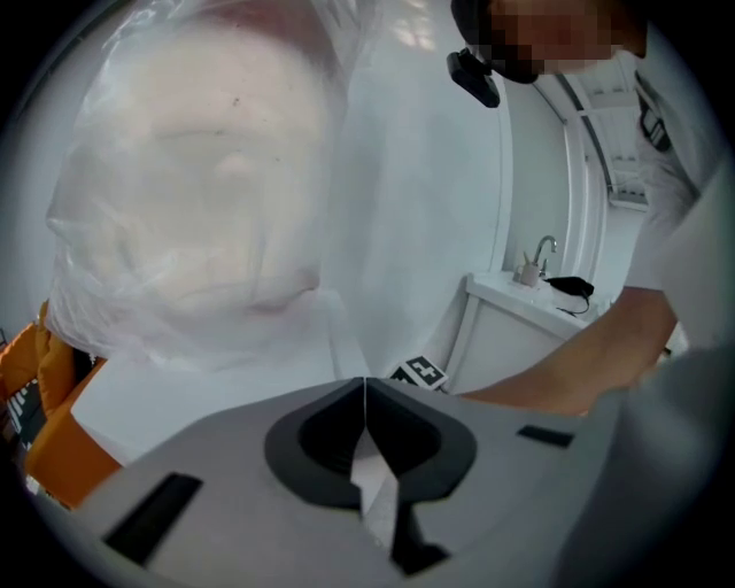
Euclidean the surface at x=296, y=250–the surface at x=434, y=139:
55 cm.
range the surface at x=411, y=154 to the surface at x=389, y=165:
9 cm.
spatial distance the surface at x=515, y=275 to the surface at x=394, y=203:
71 cm.
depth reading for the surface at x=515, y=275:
70 cm.
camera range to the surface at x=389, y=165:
43 cm.
